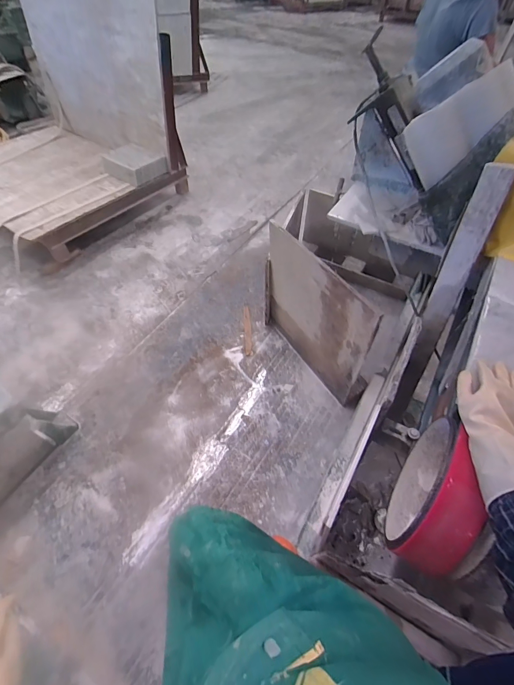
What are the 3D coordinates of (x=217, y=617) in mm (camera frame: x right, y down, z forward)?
(-64, 444, 532)

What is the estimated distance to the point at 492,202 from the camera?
72.6 centimetres

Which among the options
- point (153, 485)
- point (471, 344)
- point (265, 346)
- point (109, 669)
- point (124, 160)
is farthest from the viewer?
point (124, 160)

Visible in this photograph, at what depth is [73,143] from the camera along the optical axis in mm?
2217

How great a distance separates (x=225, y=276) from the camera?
6.079 ft

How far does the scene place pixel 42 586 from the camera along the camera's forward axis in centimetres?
102.3

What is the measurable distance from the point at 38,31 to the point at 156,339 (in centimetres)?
200.9

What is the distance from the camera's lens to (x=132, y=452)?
50.81 inches

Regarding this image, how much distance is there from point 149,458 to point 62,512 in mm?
327

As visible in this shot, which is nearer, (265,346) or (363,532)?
(363,532)

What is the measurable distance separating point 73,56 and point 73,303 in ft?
4.889

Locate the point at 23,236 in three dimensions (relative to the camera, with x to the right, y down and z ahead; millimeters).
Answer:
(-1162, -528, 1639)

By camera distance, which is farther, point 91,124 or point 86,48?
point 91,124

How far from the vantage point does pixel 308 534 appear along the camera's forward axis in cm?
95.2

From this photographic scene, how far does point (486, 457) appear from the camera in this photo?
466 mm

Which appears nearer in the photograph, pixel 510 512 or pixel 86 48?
pixel 510 512

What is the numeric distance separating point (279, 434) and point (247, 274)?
0.928 metres

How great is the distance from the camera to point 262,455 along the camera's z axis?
4.195 ft

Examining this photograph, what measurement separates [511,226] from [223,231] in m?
1.592

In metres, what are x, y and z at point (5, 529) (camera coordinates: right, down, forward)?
(-0.836, 0.621, 1.092)

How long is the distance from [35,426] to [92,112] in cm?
198.7

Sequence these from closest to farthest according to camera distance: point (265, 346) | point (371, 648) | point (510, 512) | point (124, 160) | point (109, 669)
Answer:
point (371, 648), point (510, 512), point (109, 669), point (265, 346), point (124, 160)

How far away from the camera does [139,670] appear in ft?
2.992
